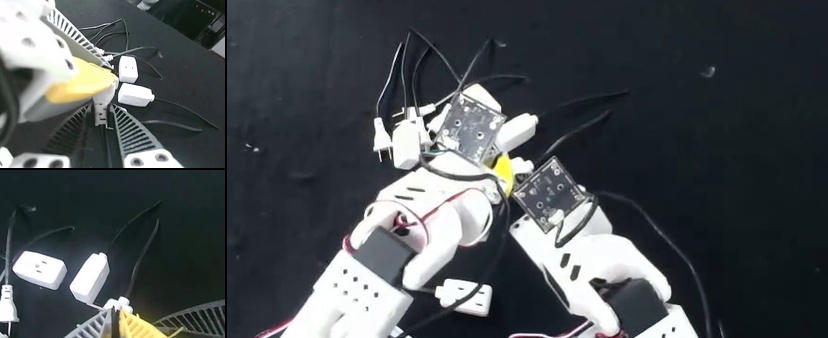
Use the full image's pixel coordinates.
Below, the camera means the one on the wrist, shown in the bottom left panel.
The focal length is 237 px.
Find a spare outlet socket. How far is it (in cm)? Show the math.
Location: (39, 269)
Endpoints: (16, 261), (63, 277)
Size in pixels = √((63 − 16)² + (277 − 261)²) = 50 px
Physical size ≈ 5.3 cm
Distance from the camera = focal length × physical size ÷ size in pixels = 237 × 5.3 ÷ 50 = 25.1 cm
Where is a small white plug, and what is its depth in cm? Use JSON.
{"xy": [119, 303], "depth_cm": 24.1}
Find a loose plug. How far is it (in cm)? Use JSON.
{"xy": [3, 309], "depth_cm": 23.5}
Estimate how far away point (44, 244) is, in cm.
29.1
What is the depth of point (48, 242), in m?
0.29
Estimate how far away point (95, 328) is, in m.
0.10
